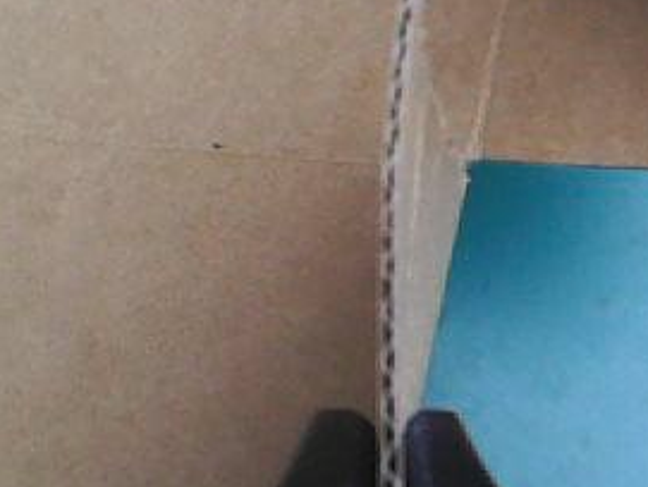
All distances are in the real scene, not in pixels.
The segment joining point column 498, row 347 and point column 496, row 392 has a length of 0.012 m.
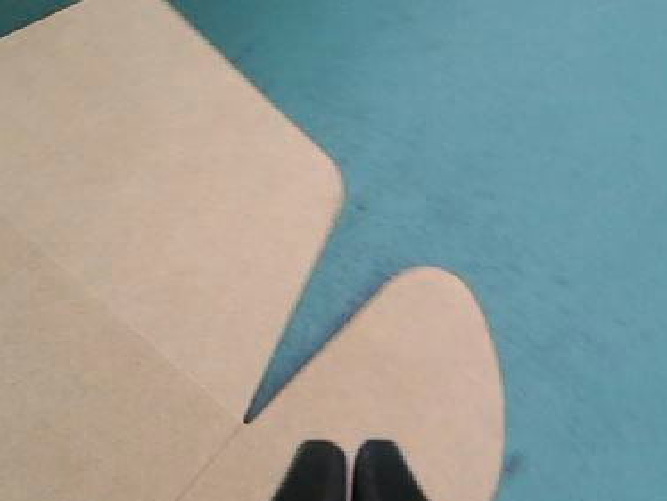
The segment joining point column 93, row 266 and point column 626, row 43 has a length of 0.234 m.
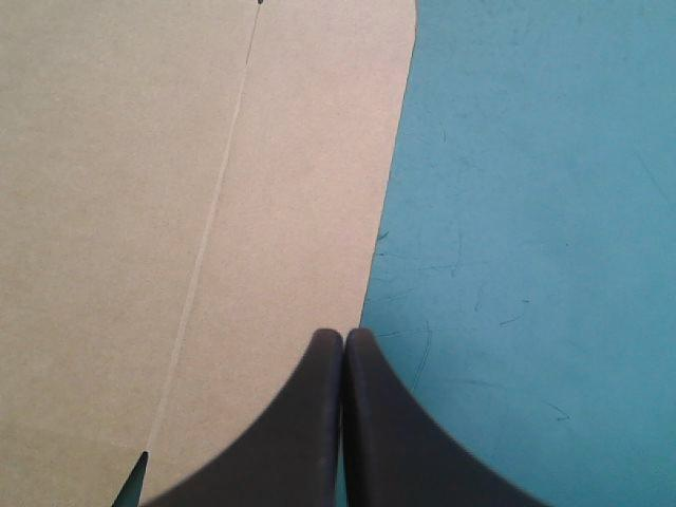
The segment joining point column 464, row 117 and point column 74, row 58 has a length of 0.245 m.
